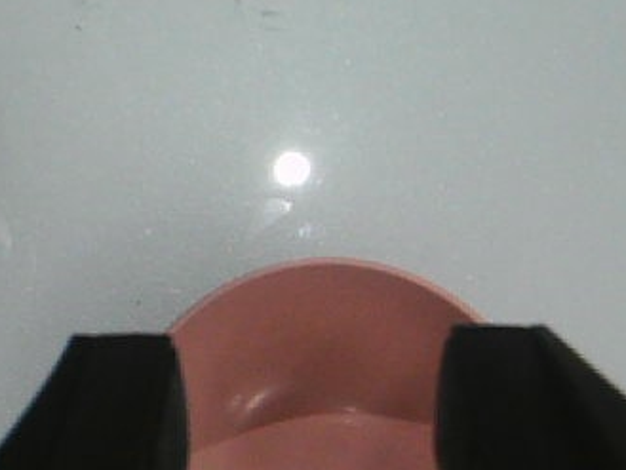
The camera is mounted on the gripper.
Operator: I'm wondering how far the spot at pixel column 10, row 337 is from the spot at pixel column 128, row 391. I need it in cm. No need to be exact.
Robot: I get 29 cm.
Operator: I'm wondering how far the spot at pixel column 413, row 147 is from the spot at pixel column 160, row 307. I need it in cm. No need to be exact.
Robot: I get 13 cm.
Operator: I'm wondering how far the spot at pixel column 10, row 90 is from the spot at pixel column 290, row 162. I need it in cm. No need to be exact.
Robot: I get 14 cm.
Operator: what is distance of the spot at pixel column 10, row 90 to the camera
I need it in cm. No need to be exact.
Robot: 42 cm.
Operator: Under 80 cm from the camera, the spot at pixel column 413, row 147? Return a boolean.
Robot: True
